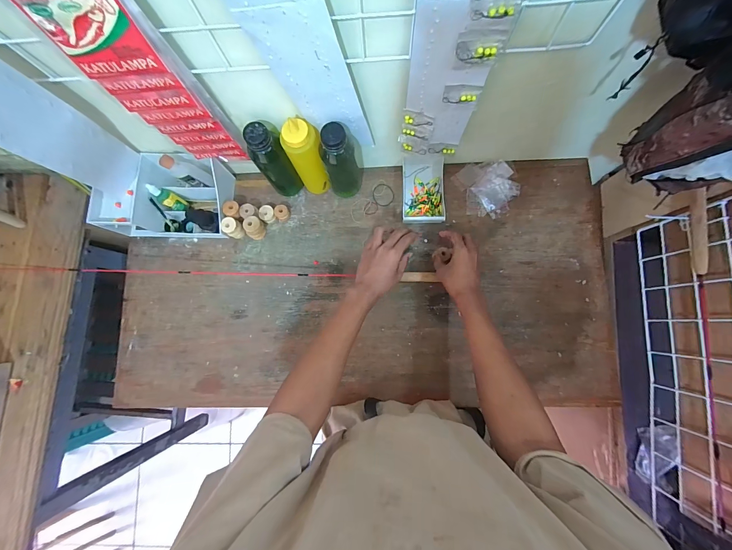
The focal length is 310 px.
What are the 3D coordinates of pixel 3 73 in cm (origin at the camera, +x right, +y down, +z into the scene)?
(-42.4, -23.5, 36.0)

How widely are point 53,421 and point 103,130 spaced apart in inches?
21.00

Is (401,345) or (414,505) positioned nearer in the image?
(414,505)

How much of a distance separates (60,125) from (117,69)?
165 mm

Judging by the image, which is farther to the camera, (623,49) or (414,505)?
(623,49)

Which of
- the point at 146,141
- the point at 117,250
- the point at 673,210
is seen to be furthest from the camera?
the point at 117,250

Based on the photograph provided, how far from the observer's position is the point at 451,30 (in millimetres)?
330

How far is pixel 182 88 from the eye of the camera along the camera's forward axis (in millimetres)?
401

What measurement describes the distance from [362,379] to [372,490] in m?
0.341

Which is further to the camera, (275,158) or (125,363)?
(125,363)

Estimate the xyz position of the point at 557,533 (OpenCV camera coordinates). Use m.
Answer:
(0.139, 0.187, 0.224)

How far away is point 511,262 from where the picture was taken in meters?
0.622

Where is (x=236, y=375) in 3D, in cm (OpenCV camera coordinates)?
(-26.3, 20.3, 62.5)

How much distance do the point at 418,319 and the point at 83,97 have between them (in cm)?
65.7

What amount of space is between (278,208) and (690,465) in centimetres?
84.0

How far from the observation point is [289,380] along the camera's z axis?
1.314ft

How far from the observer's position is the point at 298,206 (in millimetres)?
666

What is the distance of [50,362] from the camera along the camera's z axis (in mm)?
562

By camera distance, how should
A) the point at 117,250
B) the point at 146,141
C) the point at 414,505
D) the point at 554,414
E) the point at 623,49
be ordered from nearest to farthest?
the point at 414,505, the point at 623,49, the point at 146,141, the point at 117,250, the point at 554,414

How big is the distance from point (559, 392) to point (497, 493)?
406 mm

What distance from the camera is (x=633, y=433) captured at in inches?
25.15

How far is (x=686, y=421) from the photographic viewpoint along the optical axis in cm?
50.9

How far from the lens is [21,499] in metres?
0.530
